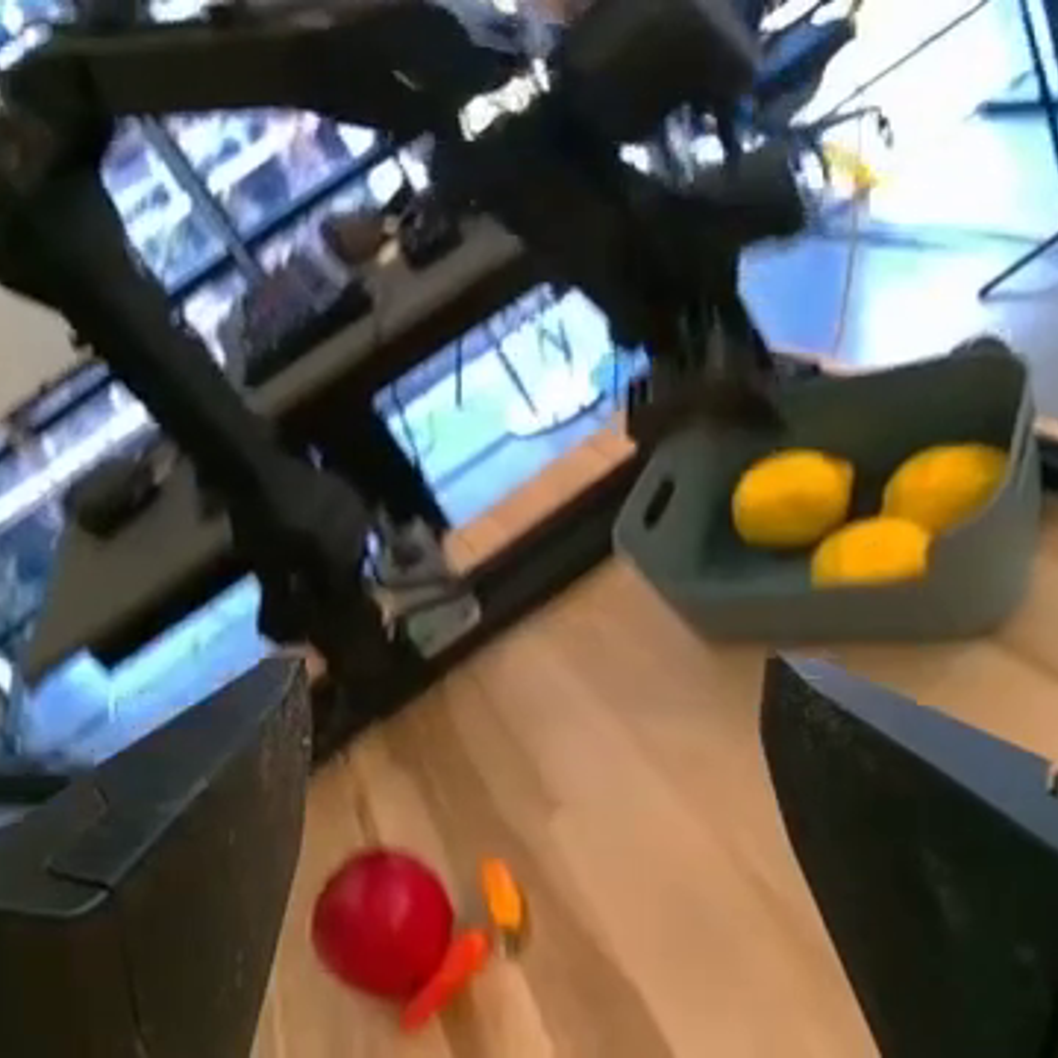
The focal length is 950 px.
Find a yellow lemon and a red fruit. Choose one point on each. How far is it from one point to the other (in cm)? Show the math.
Yellow lemon: at (874, 553), depth: about 45.4 cm
Red fruit: at (383, 909), depth: about 44.7 cm
Difference in the image plane: about 28.8 cm
Depth difference = 45.4 - 44.7 = 0.7 cm
Distance = sqrt(difference in the image plane^2 + depth difference^2) = sqrt(28.8^2 + 0.7^2) = 28.8 cm
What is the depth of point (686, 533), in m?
0.58
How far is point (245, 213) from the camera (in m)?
3.23
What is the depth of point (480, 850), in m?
0.51
